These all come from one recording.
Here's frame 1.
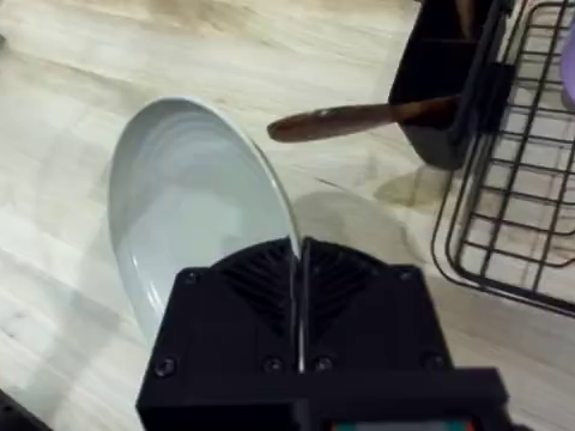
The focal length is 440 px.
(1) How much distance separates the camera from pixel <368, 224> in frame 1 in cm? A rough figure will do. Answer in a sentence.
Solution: The range from the camera to pixel <368, 224> in frame 1 is 44 centimeters.
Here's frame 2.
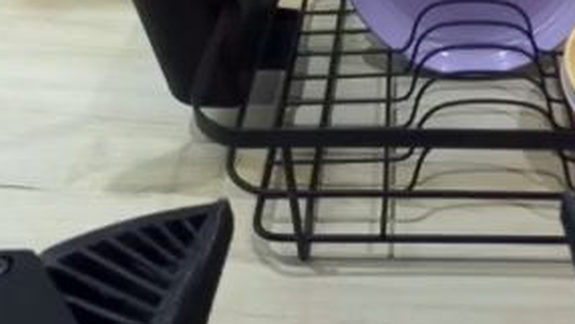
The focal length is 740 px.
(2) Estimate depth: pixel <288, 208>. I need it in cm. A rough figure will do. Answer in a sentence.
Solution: Relative to the camera, pixel <288, 208> sits at a depth of 41 centimeters.
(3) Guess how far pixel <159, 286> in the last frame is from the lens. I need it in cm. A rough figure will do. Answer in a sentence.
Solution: The z-distance from the camera to pixel <159, 286> in the last frame is 16 centimeters.
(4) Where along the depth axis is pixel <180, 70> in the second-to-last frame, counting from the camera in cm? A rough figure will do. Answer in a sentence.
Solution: Relative to the camera, pixel <180, 70> in the second-to-last frame sits at a depth of 57 centimeters.
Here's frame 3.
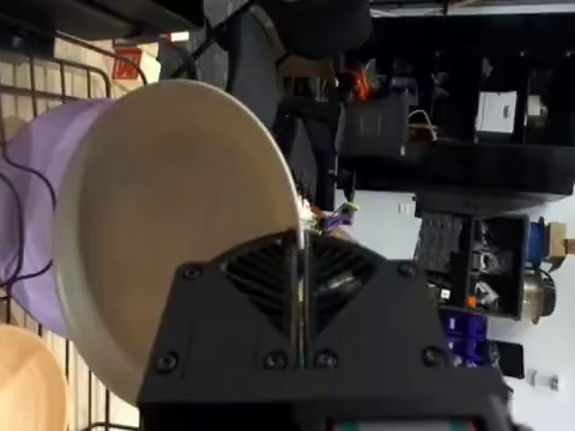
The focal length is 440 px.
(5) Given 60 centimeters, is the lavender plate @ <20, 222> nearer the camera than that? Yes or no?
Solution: yes
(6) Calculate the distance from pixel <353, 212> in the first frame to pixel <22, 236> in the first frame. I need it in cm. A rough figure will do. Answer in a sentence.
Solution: The straight-line distance between pixel <353, 212> in the first frame and pixel <22, 236> in the first frame is 46 centimeters.
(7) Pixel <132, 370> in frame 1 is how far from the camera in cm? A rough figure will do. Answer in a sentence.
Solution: The image puts pixel <132, 370> in frame 1 at a depth of 50 centimeters.
